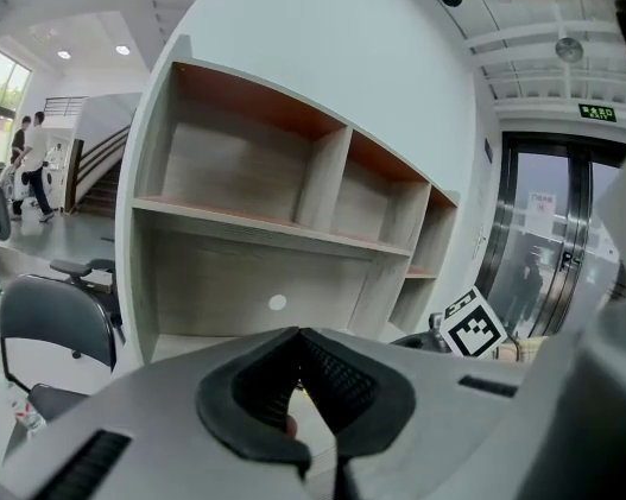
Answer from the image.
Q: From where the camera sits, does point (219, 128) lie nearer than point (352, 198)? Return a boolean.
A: True
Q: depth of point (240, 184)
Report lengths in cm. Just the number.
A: 34.8
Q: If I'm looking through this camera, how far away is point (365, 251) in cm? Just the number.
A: 56.0
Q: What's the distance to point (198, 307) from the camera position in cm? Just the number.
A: 38.0
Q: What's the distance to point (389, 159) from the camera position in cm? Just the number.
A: 38.2
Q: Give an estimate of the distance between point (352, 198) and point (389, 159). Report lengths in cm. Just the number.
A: 14.8
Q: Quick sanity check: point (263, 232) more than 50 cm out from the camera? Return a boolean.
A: False
